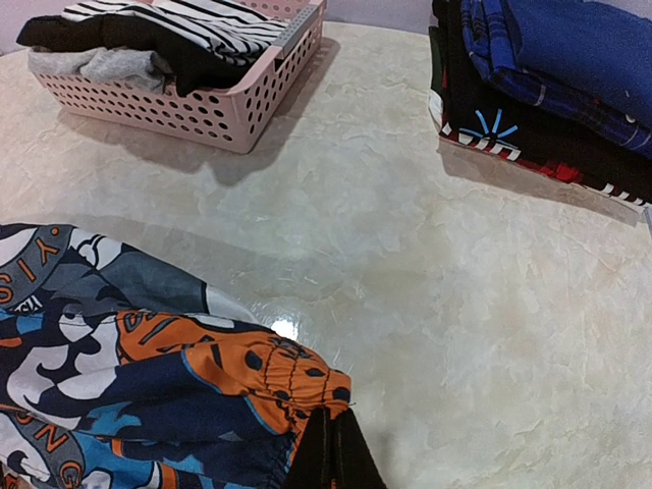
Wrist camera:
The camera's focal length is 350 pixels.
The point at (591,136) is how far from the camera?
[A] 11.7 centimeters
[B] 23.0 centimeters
B
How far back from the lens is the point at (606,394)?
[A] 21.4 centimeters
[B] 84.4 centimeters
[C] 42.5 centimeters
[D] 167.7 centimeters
A
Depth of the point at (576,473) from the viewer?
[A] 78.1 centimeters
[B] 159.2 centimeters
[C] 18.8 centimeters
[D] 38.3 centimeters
C
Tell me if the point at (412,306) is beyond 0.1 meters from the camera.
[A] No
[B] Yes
B
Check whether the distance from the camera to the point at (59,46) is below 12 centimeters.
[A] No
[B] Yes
A
